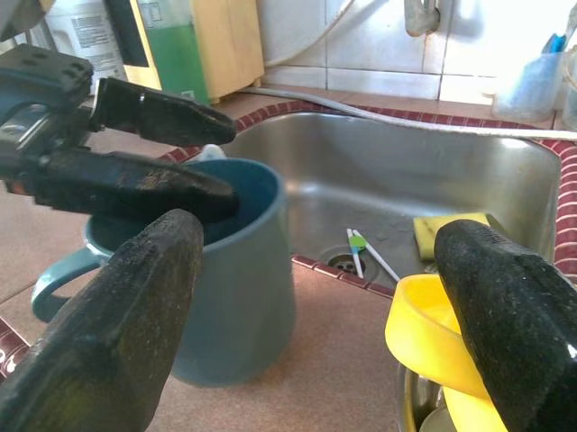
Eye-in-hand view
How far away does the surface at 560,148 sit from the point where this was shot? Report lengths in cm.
Close to 38.9 cm.
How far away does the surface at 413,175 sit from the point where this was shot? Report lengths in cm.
Close to 52.7 cm.
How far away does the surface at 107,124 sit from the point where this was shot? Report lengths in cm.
Close to 19.2 cm.
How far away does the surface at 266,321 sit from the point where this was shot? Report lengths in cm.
Close to 15.4 cm.
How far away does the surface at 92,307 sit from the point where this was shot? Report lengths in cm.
Close to 5.8 cm.
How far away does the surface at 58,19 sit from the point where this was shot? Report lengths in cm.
Close to 65.8 cm.
